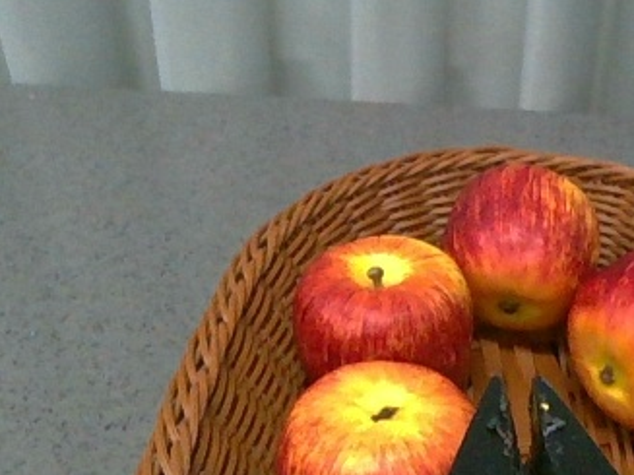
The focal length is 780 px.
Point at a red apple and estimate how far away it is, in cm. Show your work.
Pixel: (382, 297)
Edge pixels: (295, 306), (470, 311)
Size in the image = √((470 − 295)² + (311 − 306)²) = 175 px
Physical size ≈ 6.7 cm
Distance = focal length × physical size ÷ size in the image = 780 × 6.7 ÷ 175 = 29.9 cm
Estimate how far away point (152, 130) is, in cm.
58.8
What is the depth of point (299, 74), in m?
0.693
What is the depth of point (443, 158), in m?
0.406
